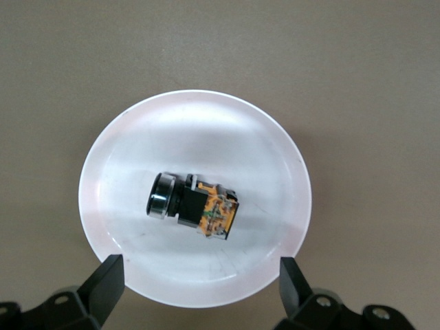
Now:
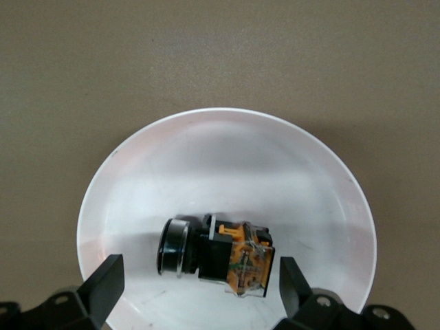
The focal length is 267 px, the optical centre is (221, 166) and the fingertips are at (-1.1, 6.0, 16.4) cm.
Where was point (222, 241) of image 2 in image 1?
[201, 193]
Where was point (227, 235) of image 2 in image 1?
[204, 190]
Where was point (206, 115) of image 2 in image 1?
[202, 96]
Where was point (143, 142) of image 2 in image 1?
[148, 109]
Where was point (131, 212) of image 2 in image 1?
[127, 164]
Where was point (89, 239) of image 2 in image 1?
[89, 182]
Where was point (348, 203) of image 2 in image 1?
[296, 179]
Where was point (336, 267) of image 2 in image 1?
[281, 226]
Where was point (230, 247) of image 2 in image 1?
[206, 198]
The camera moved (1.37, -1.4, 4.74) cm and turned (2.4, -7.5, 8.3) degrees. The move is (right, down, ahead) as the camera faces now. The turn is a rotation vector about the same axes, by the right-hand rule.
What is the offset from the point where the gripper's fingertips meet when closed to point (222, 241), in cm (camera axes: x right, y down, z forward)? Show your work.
In image 1: (201, 193)
Lens distortion: small
Corrected for the turn = (201, 193) rotated by (-2.4, 7.5, -8.3) degrees = (241, 204)
Disparity in y = 204 - 241 = -37 px
Pixels from centre = 204 - 166 = 38 px
Depth = (focal length * move down - pixels from centre * move ahead) / disparity = (267 * (-1.4) - 38 * 4.74) / (-37) = (-373.8 - 180.12) / (-37) = -553.92 / (-37) = 15.0 cm
Right of the camera = (x - centre x) * depth / focal length = (222 - 221) * 15.0 / 267 = 0.1 cm
Down from the camera = (y - centre y) * depth / focal length = (241 - 166) * 15.0 / 267 = 4.2 cm
From the fingertips = (right, down, depth) - fingertips = (0.1, 4.2, 15.0) - (-1.1, 6.0, 16.4) = (1.2, -1.8, -1.4) cm
Is that point where the fingertips would close? no
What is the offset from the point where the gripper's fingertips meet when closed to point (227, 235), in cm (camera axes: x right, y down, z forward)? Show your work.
In image 1: (204, 190)
Lens distortion: small
Corrected for the turn = (204, 190) rotated by (-2.4, 7.5, -8.3) degrees = (243, 201)
Disparity in y = 201 - 235 = -34 px
Pixels from centre = 201 - 166 = 35 px
Depth = (focal length * move down - pixels from centre * move ahead) / disparity = (267 * (-1.4) - 35 * 4.74) / (-34) = (-373.8 - 165.9) / (-34) = -539.7 / (-34) = 15.9 cm
Right of the camera = (x - centre x) * depth / focal length = (227 - 221) * 15.9 / 267 = 0.4 cm
Down from the camera = (y - centre y) * depth / focal length = (235 - 166) * 15.9 / 267 = 4.1 cm
From the fingertips = (right, down, depth) - fingertips = (0.4, 4.1, 15.9) - (-1.1, 6.0, 16.4) = (1.5, -1.9, -0.5) cm
Is that point where the fingertips would close? no
